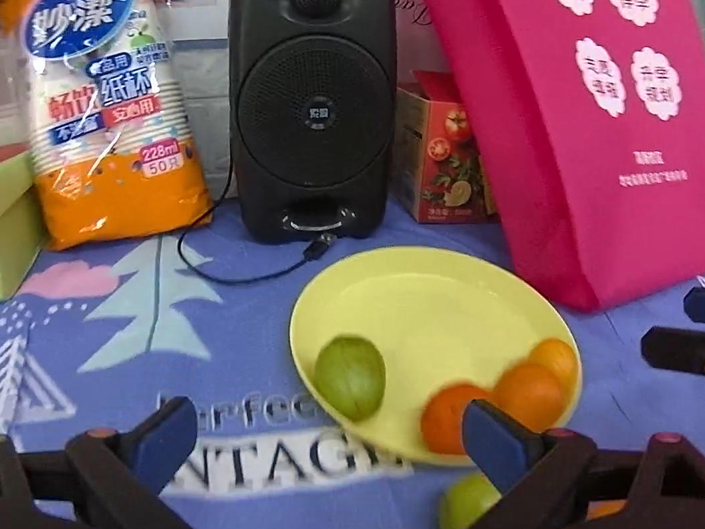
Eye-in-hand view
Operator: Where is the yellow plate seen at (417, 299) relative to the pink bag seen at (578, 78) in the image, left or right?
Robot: Left
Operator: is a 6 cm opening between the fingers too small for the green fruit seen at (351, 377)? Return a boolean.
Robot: False
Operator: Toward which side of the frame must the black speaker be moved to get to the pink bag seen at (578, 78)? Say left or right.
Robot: Right
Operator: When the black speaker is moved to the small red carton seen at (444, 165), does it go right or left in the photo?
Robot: Right
